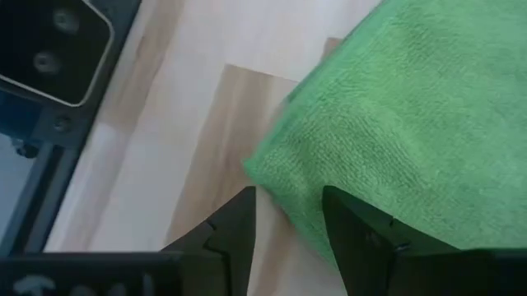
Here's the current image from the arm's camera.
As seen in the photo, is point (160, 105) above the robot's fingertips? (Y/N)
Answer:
Y
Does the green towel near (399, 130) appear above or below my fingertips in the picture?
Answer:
above
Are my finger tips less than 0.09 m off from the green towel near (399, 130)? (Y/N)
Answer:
Y
